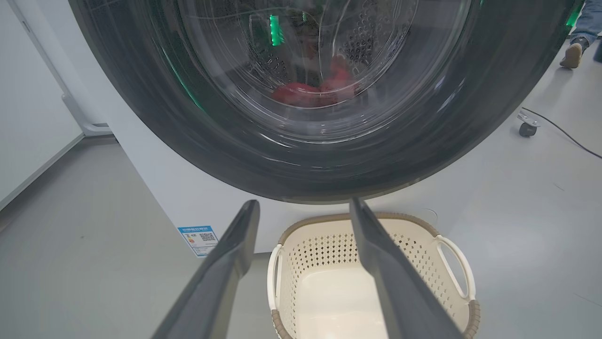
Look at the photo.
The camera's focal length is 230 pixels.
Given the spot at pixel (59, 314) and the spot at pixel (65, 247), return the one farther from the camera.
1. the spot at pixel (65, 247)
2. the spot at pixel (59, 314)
1
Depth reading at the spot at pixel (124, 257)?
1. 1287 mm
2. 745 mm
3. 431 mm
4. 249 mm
3
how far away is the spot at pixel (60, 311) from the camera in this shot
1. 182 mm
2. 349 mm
2
